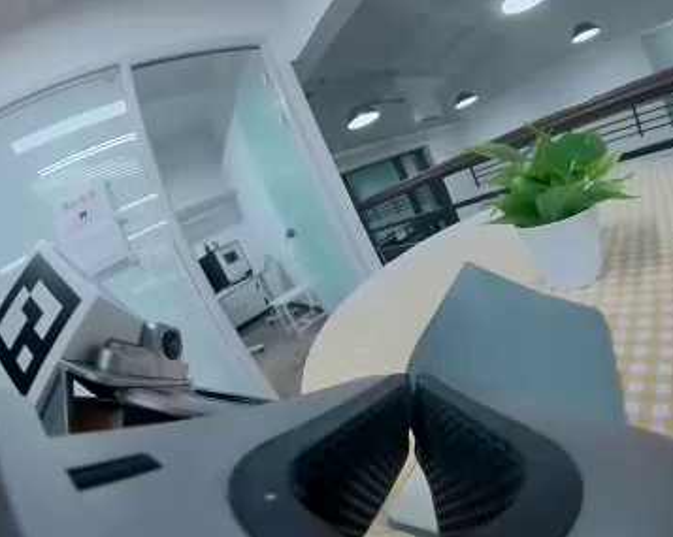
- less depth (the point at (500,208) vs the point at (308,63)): The point at (500,208)
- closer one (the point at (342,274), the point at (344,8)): The point at (344,8)
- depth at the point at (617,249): 0.3m
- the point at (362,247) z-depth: 2.0m
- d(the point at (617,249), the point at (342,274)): 2.0m
